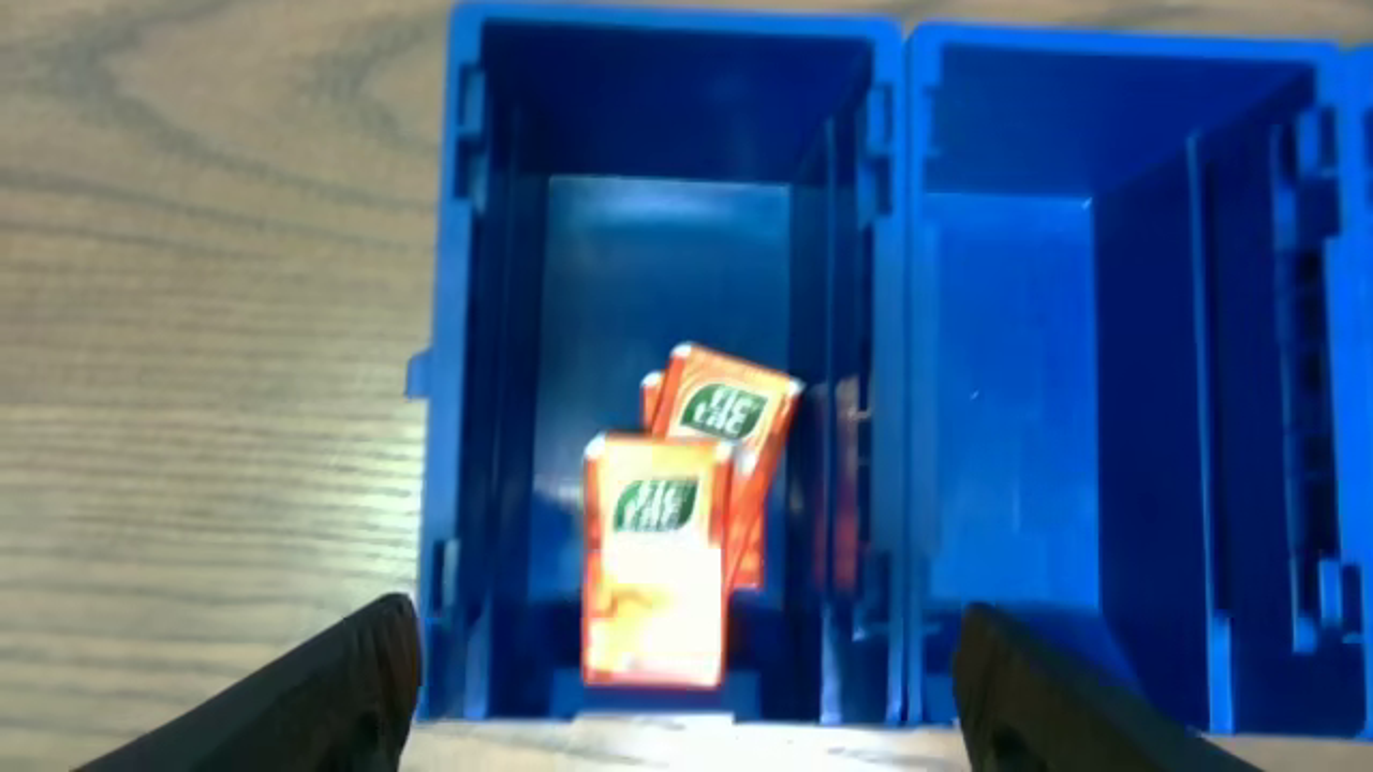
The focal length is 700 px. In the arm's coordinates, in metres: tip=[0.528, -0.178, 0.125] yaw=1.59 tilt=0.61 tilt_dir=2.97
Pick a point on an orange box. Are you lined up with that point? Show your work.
Orange box: pixel (655, 492)
Where the gripper would land if lowered vertically: (651, 569)
Error right in the image ≈ 0.000 m
Error up in the image ≈ 0.019 m
Image right, in the arm's axes = (cos(yaw), sin(yaw)) = (cos(1.59), sin(1.59)) = (-0.019, 1.000)
Image up, in the arm's axes = (-sin(yaw), cos(yaw)) = (-1.000, -0.019)
Move = error right × image right + error up × image up = 0.000 × (-0.019, 1.000) + 0.019 × (-1.000, -0.019) = (-0.019, 0.000) m
Target = tip + move = (0.528, -0.178) + (-0.019, 0.000) = (0.509, -0.178) m
Distance to move = √((-0.019)² + 0.000²) = 0.019 m
Lined up (within 0.02 m)? 0.019 < 0.02, so yes
